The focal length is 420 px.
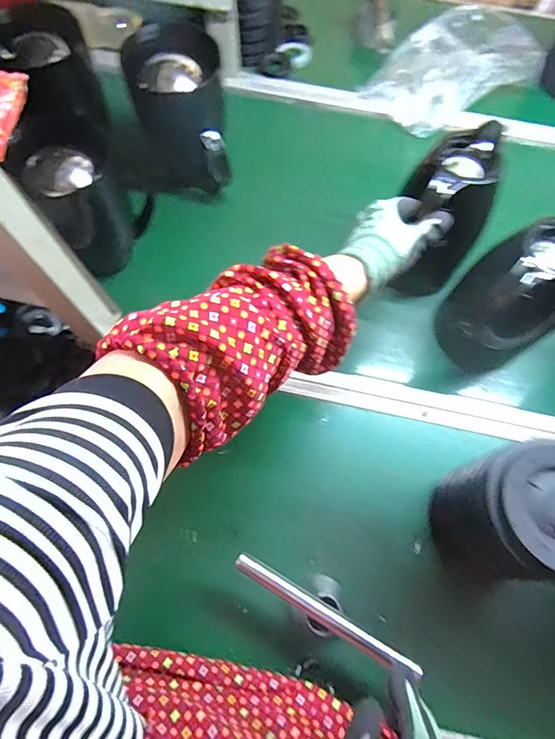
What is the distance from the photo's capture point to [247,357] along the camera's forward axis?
32.5 cm

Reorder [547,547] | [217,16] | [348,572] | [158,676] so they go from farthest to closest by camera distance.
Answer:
[217,16] > [348,572] > [158,676] > [547,547]

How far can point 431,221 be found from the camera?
1.446 ft

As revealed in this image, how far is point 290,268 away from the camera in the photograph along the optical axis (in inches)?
14.96

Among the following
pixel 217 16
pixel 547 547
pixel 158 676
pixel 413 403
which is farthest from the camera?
pixel 217 16

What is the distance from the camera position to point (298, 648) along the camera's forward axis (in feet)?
1.541

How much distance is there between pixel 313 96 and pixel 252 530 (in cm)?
74.9

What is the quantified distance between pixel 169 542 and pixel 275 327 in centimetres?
30.7

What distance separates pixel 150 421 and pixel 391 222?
308 millimetres

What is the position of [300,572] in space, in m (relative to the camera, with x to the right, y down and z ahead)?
(0.027, 0.235, 0.498)

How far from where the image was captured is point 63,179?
0.496 m

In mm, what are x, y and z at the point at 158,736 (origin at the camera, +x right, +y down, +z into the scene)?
(-96, 296, 352)

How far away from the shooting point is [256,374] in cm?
33.4

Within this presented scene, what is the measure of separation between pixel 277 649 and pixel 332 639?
2.38 inches

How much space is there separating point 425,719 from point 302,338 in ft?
1.008

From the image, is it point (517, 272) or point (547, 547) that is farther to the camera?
point (517, 272)

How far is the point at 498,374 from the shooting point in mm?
595

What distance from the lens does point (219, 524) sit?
0.519m

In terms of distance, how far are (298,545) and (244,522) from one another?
0.071 m

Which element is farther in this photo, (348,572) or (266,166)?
(266,166)

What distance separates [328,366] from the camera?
1.418 ft

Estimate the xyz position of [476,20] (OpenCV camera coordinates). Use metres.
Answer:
(0.373, -0.653, 0.766)

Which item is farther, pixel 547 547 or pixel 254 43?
pixel 254 43
